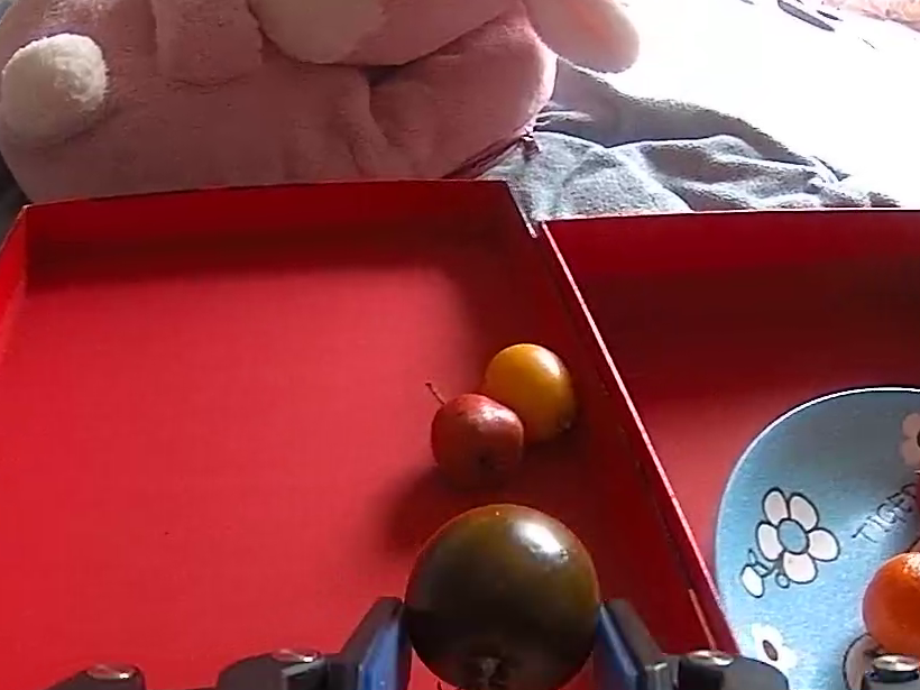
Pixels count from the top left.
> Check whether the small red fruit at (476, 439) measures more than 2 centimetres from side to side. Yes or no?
Yes
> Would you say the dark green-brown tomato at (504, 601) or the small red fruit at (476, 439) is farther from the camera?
The small red fruit sits farther back.
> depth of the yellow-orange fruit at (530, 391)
It's roughly 29.3 centimetres from the lens.
